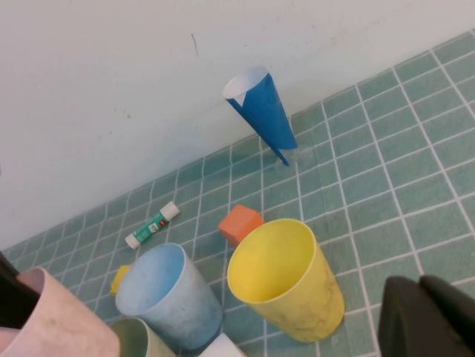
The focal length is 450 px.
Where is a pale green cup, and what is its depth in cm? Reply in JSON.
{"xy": [139, 341], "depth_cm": 35.3}
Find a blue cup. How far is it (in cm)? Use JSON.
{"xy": [180, 321], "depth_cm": 35.8}
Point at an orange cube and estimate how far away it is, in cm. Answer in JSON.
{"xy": [243, 219], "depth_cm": 41.4}
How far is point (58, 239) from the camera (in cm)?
63.5
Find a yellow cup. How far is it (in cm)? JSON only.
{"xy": [279, 271], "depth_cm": 35.3}
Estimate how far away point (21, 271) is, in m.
0.63
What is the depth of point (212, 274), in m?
0.43
